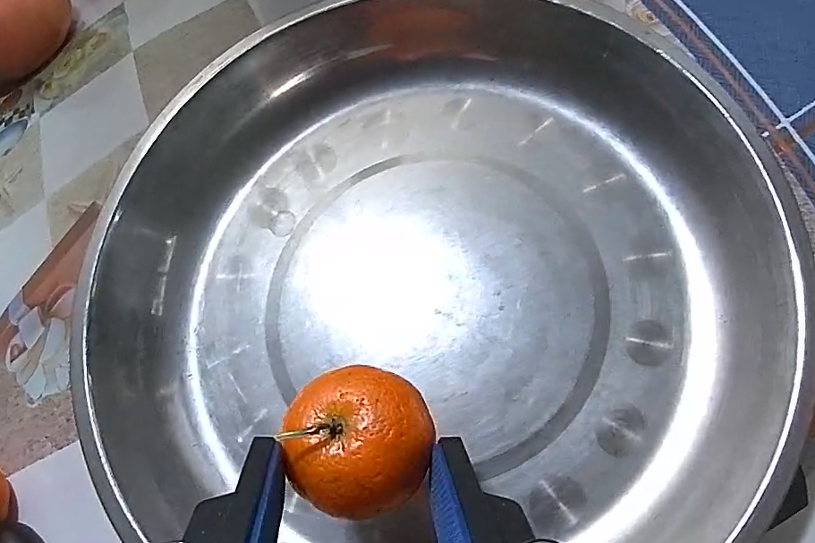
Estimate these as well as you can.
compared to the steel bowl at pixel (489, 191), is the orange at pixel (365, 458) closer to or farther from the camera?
closer

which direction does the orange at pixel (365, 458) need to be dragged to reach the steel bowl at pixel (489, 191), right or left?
right

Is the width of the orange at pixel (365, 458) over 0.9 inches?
Yep

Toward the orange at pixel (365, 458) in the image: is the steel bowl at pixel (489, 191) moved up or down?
down

